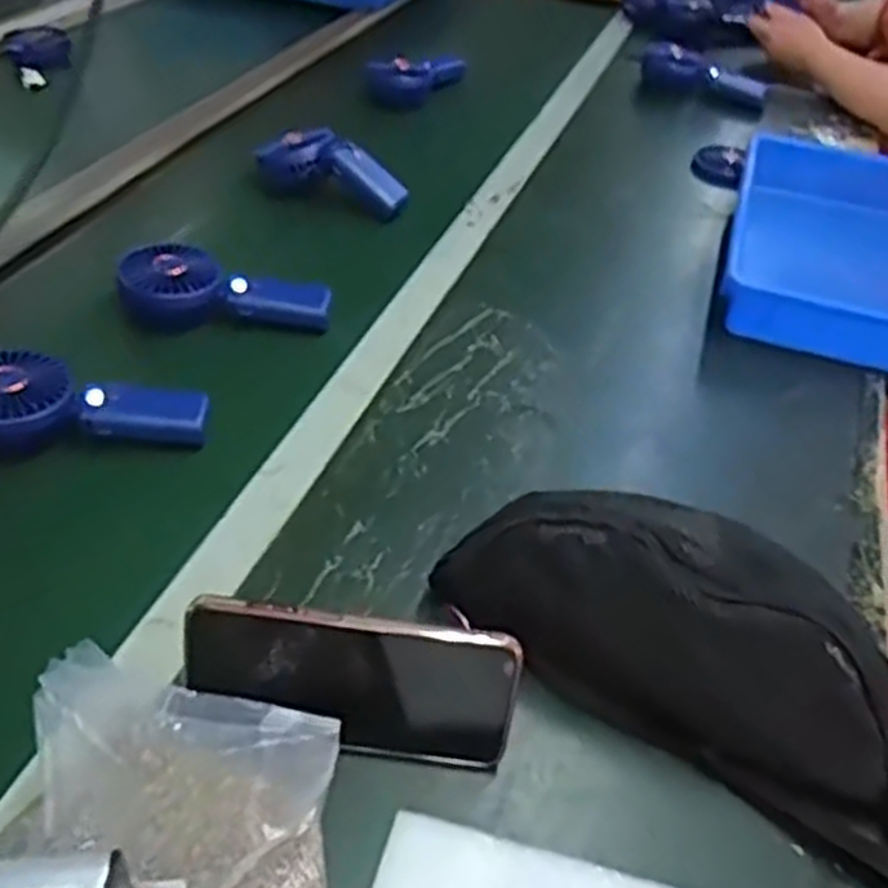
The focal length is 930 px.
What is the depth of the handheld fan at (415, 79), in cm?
129.6
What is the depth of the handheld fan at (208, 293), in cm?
82.3
